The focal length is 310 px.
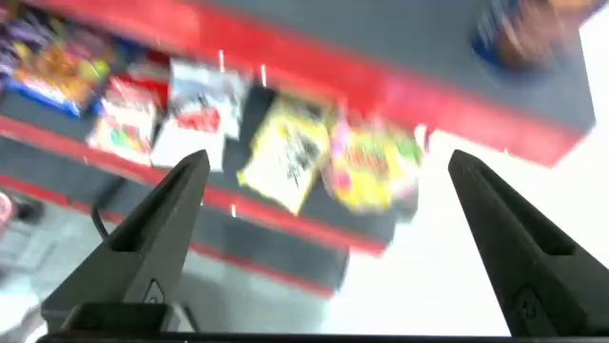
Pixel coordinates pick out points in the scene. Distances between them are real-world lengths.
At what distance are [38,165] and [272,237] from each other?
764 mm

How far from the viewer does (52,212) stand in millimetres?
1035

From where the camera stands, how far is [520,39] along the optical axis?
0.225 m

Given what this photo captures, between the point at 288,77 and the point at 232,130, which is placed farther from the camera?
the point at 232,130

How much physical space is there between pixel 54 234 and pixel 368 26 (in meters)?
1.197

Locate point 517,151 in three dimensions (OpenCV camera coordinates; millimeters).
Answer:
(179, -19, 264)

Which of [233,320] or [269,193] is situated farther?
[233,320]

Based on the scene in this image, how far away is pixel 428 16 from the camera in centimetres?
28.0

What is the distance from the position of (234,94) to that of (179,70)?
12.2 centimetres

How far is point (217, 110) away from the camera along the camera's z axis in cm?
63.9

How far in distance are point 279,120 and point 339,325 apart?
751 millimetres

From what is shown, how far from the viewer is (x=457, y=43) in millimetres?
268

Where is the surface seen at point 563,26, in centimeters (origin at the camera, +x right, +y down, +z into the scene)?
(17.2, -9.8, 20.8)

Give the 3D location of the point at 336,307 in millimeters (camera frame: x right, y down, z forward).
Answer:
(108, 456, 1076)

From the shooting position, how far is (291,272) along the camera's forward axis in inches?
39.59

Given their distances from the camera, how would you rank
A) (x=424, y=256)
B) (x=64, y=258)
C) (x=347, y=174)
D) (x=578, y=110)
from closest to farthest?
(x=578, y=110), (x=347, y=174), (x=64, y=258), (x=424, y=256)

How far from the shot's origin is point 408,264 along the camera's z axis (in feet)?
3.844

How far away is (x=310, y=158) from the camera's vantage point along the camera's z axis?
65.5 cm

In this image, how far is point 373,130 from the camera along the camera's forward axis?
519mm

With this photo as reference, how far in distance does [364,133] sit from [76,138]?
0.559m

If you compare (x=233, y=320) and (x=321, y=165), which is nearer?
(x=321, y=165)

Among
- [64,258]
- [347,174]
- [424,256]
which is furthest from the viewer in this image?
[424,256]

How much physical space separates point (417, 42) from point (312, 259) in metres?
0.863
